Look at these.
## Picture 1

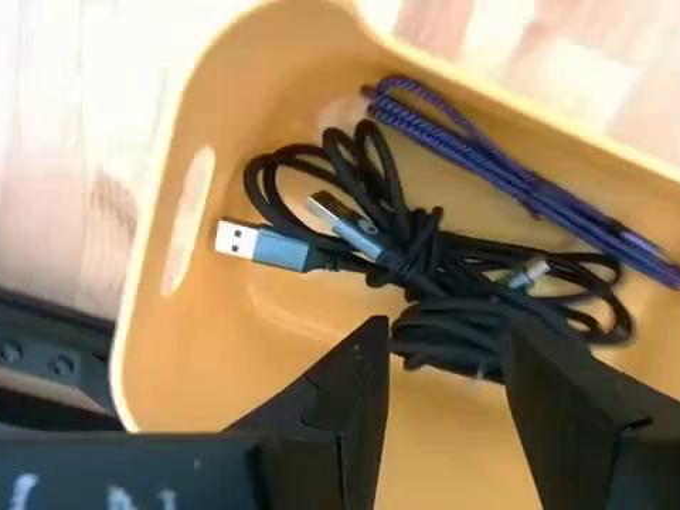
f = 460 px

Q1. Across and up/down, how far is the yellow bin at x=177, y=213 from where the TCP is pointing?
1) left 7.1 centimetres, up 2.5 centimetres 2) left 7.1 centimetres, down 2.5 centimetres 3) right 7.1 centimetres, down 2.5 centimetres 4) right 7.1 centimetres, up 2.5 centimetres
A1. 1)

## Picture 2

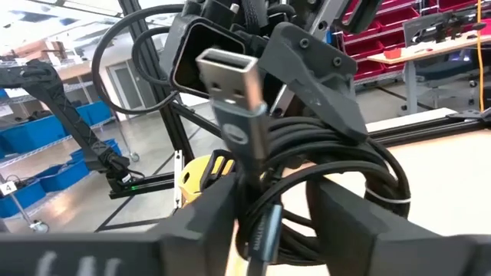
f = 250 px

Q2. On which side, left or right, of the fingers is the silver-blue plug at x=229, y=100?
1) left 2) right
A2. 1)

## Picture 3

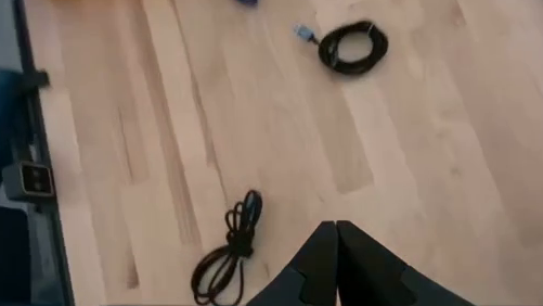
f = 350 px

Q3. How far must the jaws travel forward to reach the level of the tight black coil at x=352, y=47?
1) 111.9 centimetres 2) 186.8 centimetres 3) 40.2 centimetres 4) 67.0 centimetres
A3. 3)

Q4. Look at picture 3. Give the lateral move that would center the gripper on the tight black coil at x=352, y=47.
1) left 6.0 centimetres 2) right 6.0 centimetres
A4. 2)

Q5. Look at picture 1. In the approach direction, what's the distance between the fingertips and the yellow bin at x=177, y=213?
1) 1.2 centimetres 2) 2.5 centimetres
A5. 2)

